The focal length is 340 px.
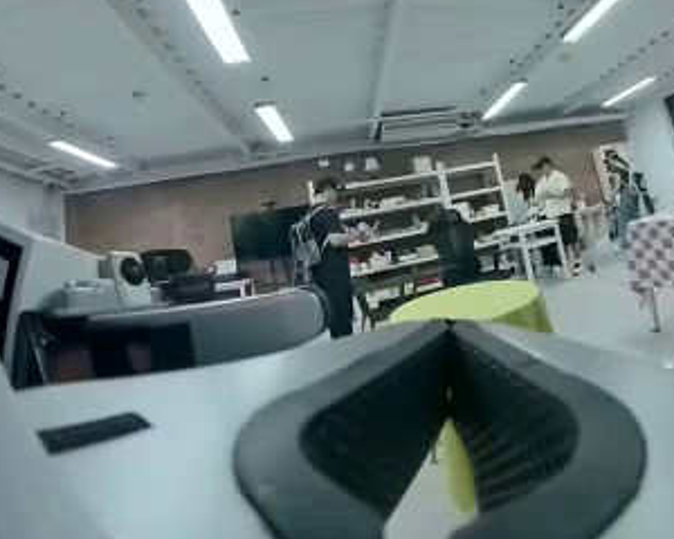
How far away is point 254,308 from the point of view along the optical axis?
0.510 feet

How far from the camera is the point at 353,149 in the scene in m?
5.099

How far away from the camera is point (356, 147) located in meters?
5.090

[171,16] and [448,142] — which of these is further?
[448,142]

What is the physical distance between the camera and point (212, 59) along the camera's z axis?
9.601ft

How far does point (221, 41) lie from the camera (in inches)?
80.00

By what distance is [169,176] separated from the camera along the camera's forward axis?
5.550 meters

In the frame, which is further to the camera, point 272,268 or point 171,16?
point 272,268

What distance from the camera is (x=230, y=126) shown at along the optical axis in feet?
14.354

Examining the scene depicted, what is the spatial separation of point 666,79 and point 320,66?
16.792ft

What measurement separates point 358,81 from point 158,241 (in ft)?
13.357

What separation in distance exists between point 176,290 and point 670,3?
5184 mm

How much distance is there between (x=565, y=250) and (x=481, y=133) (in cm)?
218.2

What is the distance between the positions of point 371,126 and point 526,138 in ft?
8.179

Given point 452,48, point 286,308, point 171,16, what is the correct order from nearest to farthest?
point 286,308
point 171,16
point 452,48

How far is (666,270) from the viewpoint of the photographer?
1.428 metres

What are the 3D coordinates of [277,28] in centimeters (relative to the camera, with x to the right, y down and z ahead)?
(-64.7, -198.8, 251.8)

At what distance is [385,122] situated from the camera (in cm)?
462.9

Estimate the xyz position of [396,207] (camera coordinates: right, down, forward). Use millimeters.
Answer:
(877, -915, 5096)

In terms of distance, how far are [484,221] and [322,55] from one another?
3.476m

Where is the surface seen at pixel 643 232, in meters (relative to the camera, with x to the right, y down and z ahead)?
(1.832, -0.096, 1.533)

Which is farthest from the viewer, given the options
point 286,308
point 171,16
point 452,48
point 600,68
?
point 600,68

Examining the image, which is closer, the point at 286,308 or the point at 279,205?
the point at 286,308
